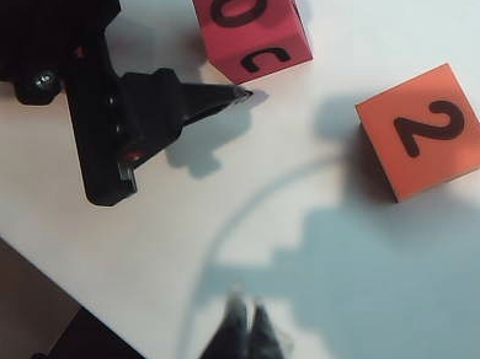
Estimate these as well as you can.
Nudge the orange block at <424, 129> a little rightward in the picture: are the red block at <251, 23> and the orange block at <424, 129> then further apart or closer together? further apart
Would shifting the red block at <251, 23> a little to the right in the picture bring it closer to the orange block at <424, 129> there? yes
